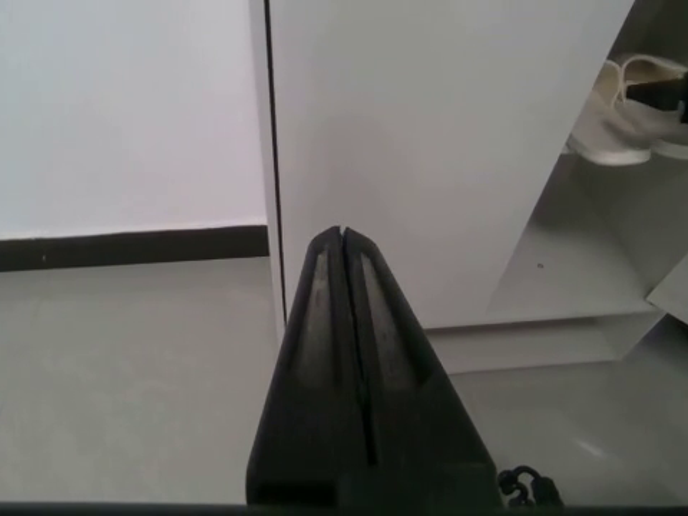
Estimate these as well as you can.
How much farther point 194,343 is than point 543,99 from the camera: 291 mm.
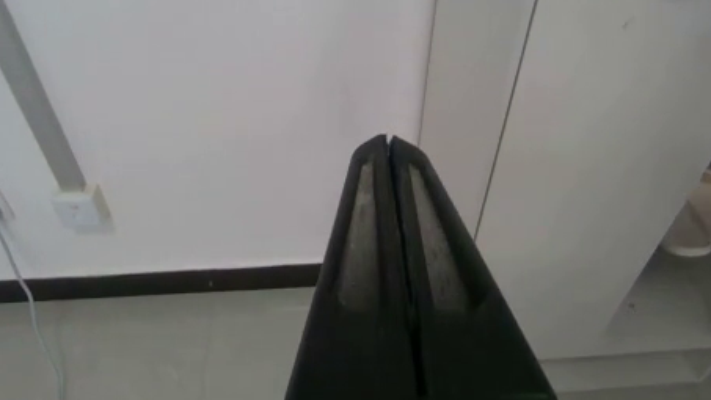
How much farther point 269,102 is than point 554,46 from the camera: 314 mm.
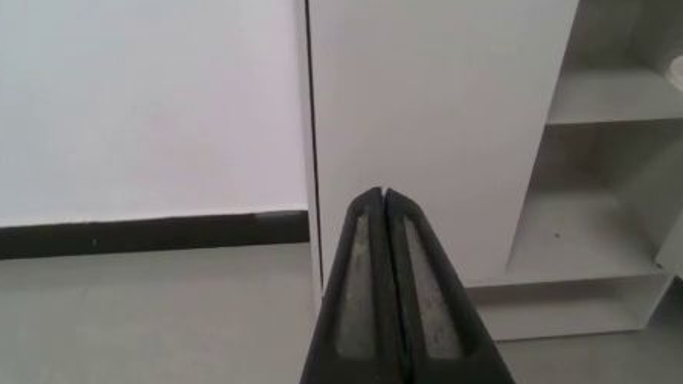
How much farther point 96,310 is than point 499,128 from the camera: 245 mm.
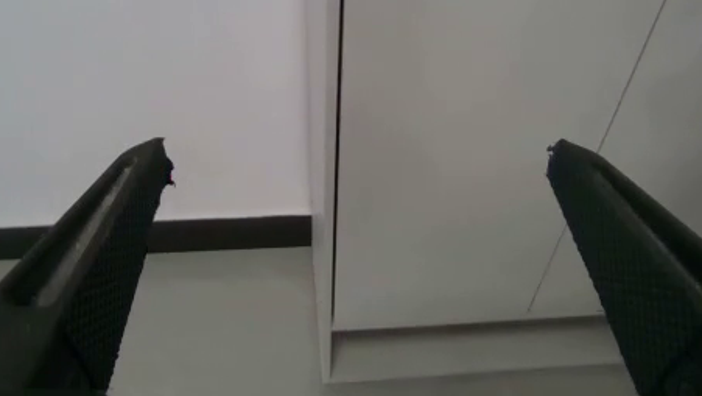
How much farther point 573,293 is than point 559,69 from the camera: 220 mm.
